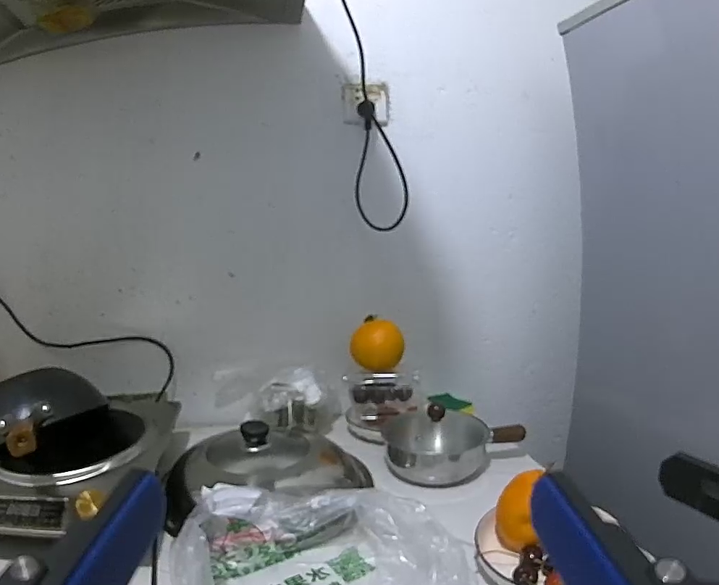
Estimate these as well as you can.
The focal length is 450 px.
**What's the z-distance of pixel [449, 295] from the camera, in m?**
I'd say 0.927 m.

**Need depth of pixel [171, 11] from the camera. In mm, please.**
About 710 mm.

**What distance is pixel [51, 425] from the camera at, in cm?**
The camera is 55.0 cm from pixel [51, 425].

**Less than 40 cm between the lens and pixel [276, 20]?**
No

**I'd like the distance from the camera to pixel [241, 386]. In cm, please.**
The depth is 84.6 cm.

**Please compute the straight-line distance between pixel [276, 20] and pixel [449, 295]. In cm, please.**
~68.9 cm

